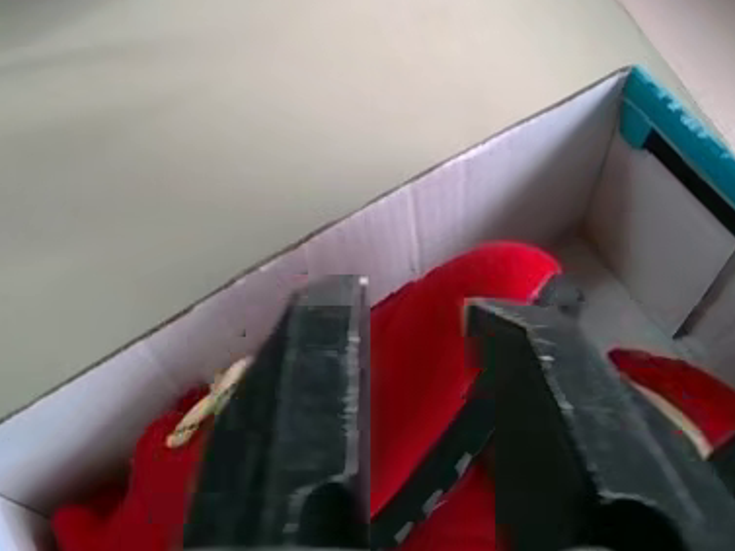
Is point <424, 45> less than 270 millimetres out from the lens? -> no
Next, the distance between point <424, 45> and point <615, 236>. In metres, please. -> about 0.145 metres
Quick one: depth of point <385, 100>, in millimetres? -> about 347 millimetres
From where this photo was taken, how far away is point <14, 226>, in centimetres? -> about 32.5 centimetres
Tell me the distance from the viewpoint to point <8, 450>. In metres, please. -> about 0.189 metres
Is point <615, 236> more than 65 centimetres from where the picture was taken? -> no
